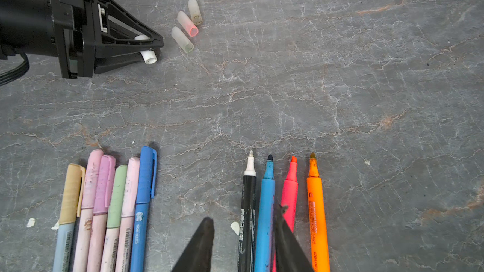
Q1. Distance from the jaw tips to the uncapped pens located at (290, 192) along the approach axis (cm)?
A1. about 7.8cm

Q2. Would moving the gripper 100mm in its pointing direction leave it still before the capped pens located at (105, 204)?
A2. no

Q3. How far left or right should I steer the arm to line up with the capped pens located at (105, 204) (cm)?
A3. 14.0cm left

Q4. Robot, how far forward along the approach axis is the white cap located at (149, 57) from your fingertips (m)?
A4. about 0.191m

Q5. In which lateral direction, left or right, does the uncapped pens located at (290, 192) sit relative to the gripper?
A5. right

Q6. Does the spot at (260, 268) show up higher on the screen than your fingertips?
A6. no

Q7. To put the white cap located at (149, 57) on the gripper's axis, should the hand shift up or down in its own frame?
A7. up

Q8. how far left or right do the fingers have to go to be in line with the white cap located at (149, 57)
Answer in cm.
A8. 12.1cm left

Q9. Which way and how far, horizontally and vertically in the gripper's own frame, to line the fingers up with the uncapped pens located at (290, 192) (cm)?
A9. 5.1cm right, 5.5cm down

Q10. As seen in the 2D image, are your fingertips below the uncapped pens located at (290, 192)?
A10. yes

